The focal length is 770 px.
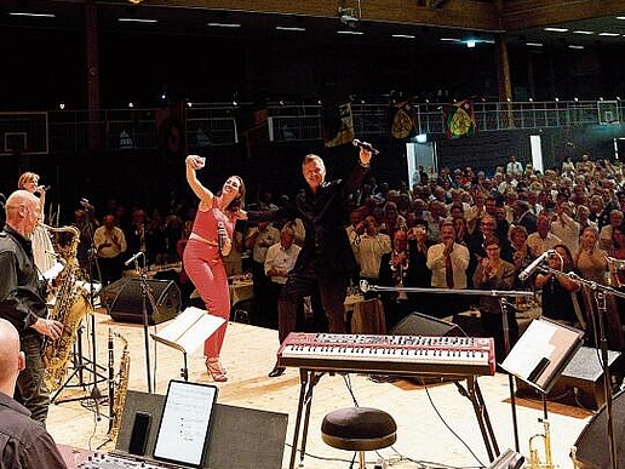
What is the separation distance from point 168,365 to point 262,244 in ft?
9.45

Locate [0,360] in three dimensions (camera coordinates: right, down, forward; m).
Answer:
(-0.85, 0.34, 2.06)

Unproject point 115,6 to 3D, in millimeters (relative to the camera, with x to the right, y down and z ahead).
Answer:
(-3676, -4257, 14120)

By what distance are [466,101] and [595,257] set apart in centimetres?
1107

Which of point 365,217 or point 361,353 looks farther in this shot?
point 365,217

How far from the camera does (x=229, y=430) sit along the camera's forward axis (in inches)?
107

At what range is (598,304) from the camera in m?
2.86

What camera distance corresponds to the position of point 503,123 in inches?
843

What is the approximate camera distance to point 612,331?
17.3 ft

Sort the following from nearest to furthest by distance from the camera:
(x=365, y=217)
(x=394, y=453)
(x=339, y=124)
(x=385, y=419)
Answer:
(x=385, y=419) < (x=394, y=453) < (x=365, y=217) < (x=339, y=124)

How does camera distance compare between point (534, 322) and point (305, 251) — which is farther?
point (305, 251)

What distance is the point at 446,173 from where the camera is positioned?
16431 millimetres

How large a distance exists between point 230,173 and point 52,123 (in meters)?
3.57

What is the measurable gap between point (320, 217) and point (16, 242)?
2122 mm

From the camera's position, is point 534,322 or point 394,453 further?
point 394,453

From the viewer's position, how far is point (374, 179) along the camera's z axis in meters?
17.2

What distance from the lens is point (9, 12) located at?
552 inches

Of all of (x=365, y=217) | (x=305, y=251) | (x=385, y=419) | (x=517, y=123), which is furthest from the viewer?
(x=517, y=123)

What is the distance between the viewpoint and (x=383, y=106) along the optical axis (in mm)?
18495

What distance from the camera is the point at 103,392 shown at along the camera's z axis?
5.38m

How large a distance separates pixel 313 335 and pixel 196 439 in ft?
4.67

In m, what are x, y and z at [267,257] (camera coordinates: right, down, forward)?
(-0.47, 0.24, 7.99)

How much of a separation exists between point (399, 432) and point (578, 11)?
15956mm
